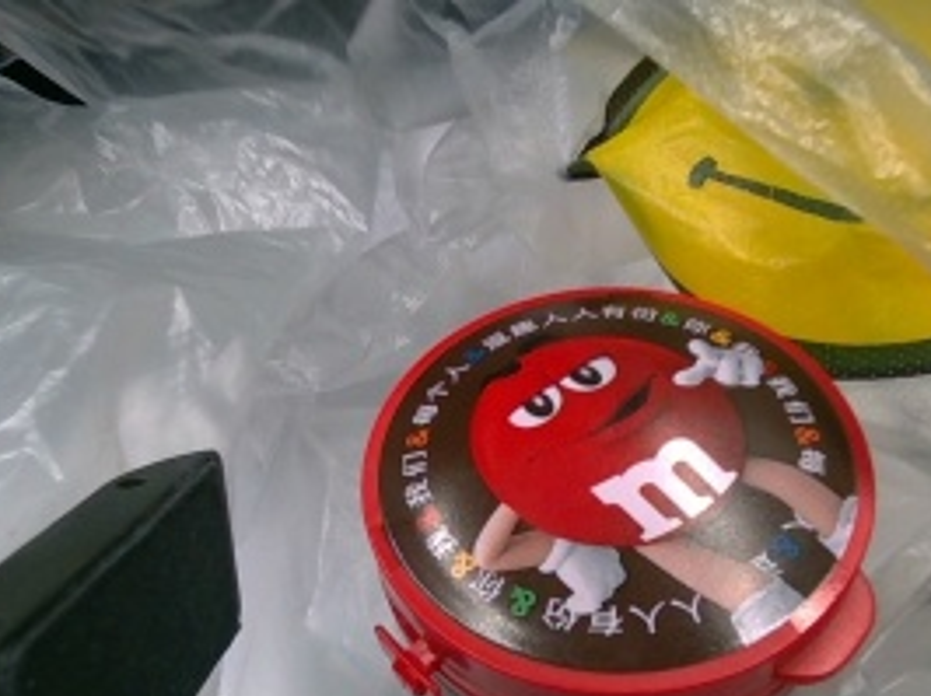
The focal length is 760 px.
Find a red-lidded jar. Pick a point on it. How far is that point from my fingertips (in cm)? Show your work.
Where the fingertips would meet: at (583, 463), depth ~ 11.2 cm
Red-lidded jar: at (621, 480), depth ~ 9.1 cm
Forward = object depth - fingertip depth = 9.1 - 11.2 = -2.1 cm
Right of the fingertips ~ 0.3 cm
Down from the fingertips ~ 0.1 cm
Distance = sqrt(forward**2 + right**2 + down**2) = sqrt((-2.1)**2 + 0.3**2 + 0.1**2) = 2.1 cm
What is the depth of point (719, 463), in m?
0.092
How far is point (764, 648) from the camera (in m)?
0.079
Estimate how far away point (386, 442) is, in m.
0.101
